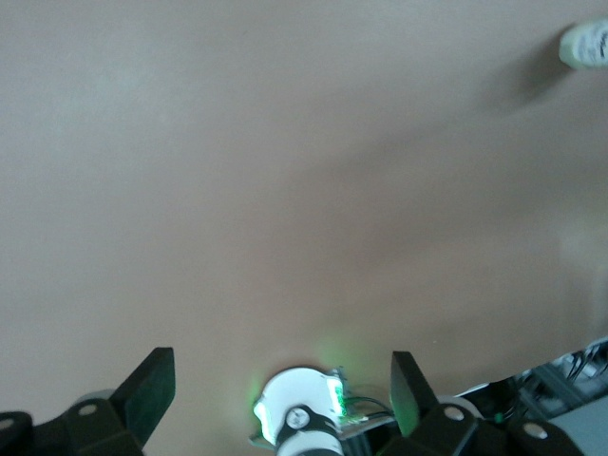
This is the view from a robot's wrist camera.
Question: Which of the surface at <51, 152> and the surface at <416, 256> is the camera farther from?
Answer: the surface at <416, 256>

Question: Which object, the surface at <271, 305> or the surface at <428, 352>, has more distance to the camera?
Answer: the surface at <428, 352>

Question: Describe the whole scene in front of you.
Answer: You are looking at a plain, pale beige surface that fills most of the view, with a whitish rounded object with dark markings partly cut off at the top right. Two black gripper fingers reach in from the bottom edge, and between them is a white rounded device with glowing green lights. At the bottom right, past the edge of the surface, there are dark cables and equipment.

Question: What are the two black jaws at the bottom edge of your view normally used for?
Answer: They are normally used for gripping and holding objects.

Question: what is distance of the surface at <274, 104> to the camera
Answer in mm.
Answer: roughly 569mm

